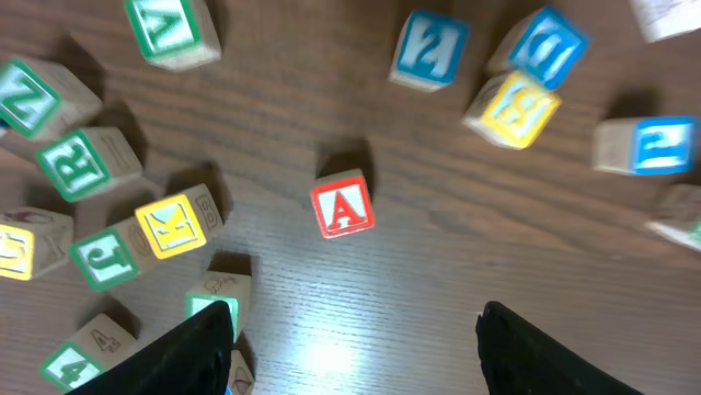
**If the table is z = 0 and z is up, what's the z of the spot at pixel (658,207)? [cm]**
0.0 cm

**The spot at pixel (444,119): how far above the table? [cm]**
0.0 cm

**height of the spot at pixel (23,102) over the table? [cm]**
3.0 cm

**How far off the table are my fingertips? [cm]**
13.0 cm

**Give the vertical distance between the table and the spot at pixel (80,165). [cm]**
3.1 cm

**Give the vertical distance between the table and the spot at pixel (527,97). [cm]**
3.1 cm

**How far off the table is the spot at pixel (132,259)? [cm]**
3.0 cm

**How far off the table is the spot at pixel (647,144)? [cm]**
3.0 cm

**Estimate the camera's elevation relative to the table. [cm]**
21.6 cm

